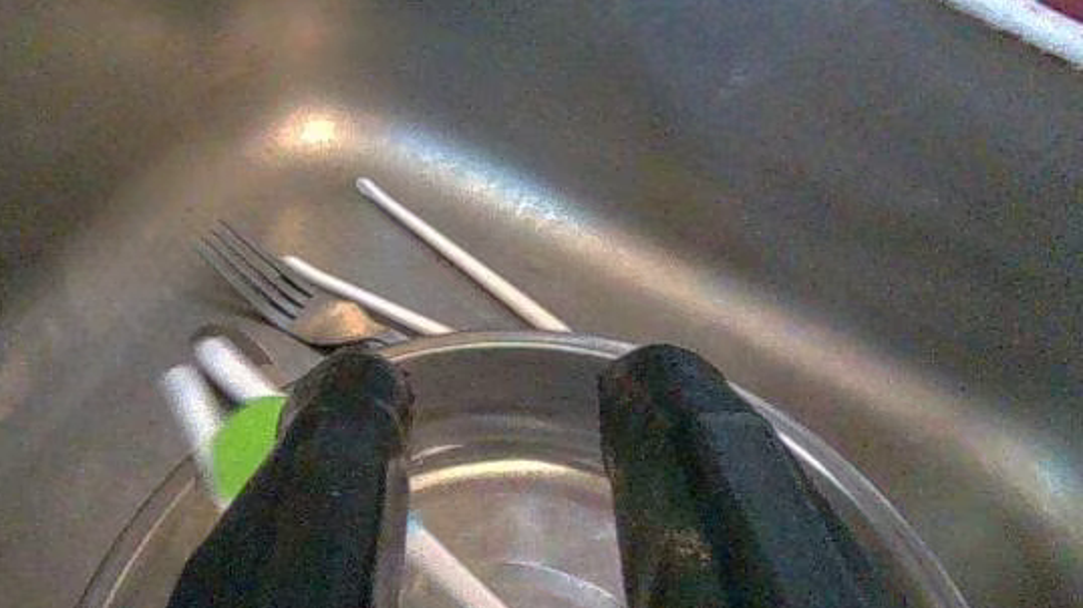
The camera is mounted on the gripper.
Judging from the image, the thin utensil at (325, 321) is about 6.4 centimeters long.
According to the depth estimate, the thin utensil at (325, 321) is 27.5 centimeters from the camera.
